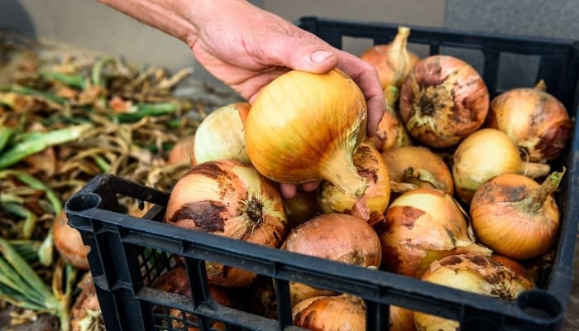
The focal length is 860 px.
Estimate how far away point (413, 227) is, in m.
0.757
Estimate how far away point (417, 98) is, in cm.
92.4
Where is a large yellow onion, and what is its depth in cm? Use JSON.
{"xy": [308, 129], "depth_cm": 68.7}
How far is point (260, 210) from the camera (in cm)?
74.8
